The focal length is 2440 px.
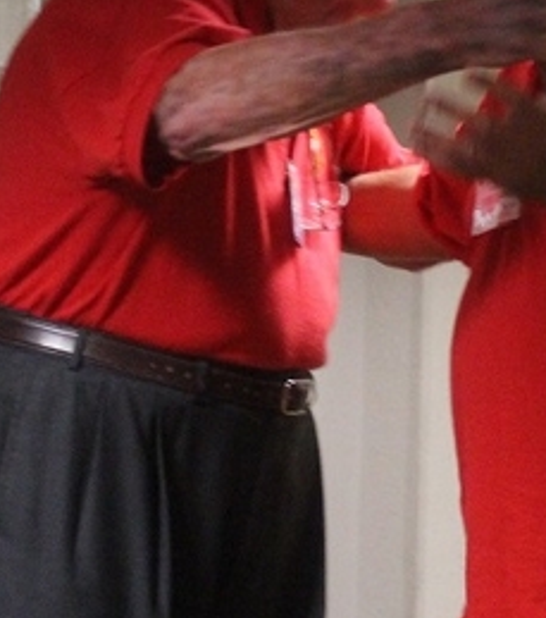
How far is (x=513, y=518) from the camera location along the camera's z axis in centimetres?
228

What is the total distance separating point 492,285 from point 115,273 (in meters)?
0.36

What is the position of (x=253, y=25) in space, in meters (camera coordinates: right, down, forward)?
(-0.02, -0.28, 2.39)

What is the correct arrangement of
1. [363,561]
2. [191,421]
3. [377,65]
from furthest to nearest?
[363,561] > [191,421] > [377,65]

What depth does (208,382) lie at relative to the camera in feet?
7.87

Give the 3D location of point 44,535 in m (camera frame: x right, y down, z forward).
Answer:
(-0.22, 0.22, 2.38)

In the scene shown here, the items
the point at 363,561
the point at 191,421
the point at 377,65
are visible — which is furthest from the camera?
the point at 363,561

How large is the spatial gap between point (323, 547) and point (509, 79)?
2.11 feet

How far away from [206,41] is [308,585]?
2.30 ft

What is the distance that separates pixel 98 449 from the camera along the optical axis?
7.80 ft

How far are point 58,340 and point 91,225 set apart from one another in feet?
0.40

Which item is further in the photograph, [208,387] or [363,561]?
[363,561]

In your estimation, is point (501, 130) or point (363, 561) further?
point (363, 561)

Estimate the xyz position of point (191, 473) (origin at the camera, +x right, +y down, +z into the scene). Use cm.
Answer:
(-8, 16, 241)

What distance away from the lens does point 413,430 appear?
4.97m

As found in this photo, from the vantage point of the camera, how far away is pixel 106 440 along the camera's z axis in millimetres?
2378

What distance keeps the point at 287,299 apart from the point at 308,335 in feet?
0.19

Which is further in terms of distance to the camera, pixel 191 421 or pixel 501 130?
pixel 191 421

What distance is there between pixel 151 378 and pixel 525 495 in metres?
0.38

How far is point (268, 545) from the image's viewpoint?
251 centimetres

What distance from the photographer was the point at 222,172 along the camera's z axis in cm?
237

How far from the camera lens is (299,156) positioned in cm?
254

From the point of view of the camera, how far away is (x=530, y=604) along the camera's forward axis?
2.26 metres
